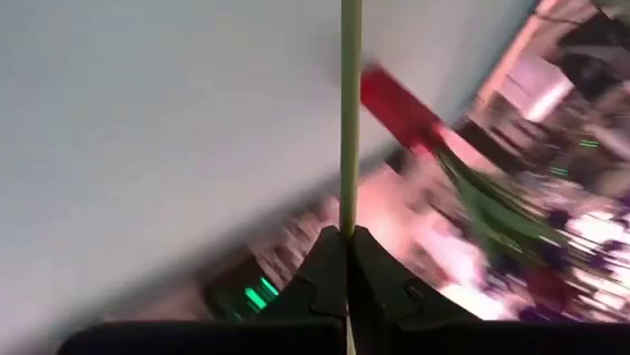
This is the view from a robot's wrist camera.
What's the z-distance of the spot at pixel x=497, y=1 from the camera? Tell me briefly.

About 525 mm.

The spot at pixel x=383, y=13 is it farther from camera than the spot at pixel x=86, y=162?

Yes.

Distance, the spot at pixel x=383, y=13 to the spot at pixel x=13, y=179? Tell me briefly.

About 366 mm, straight-line.

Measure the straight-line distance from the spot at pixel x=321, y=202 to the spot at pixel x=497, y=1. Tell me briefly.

I get 417 mm.

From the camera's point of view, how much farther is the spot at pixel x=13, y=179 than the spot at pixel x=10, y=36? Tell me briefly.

by 57 mm

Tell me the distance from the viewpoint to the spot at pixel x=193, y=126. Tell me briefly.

Maybe 339 mm.

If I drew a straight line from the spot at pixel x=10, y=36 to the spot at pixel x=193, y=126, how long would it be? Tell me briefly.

About 154 mm.

